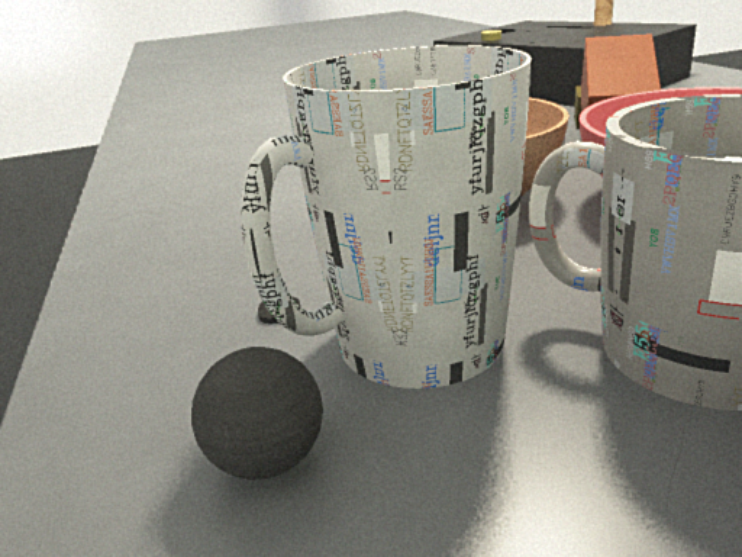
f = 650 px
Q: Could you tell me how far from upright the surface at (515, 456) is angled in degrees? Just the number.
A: 90
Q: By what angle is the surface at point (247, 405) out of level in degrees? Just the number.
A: 48
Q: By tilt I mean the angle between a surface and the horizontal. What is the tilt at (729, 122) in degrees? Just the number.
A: 90
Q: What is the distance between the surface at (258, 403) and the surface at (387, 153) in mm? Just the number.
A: 87
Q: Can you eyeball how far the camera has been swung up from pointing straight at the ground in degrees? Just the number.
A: 63
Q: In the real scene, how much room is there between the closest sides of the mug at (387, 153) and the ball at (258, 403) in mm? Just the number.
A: 17
